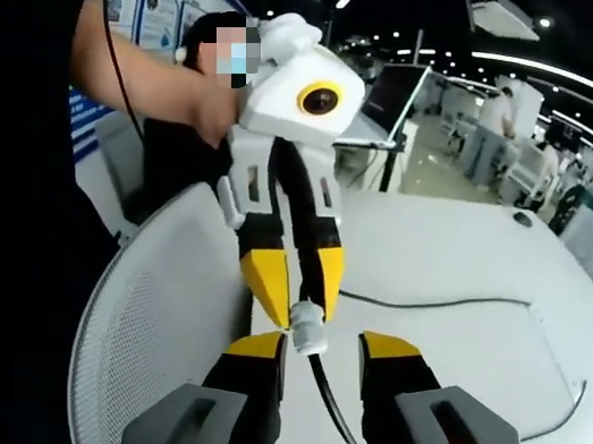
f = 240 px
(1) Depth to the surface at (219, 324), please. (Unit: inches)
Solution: 11.9 in.
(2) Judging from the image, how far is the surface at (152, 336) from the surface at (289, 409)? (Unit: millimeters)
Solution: 176 mm.
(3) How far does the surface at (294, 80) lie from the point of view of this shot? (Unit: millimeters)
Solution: 126 mm.
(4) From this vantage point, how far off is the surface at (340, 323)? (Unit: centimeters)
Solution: 33.0 cm.
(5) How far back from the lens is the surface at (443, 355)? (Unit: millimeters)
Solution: 274 mm.
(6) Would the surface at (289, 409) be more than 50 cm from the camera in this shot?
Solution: No.
